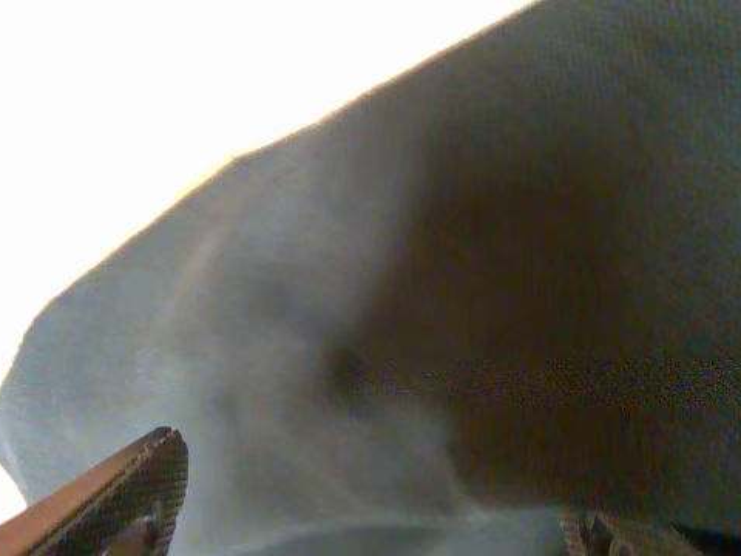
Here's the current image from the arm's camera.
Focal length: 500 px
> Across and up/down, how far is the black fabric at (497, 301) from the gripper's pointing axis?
Move 0.026 m right and 0.024 m up.
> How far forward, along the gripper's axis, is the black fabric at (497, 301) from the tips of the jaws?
0.018 m forward.
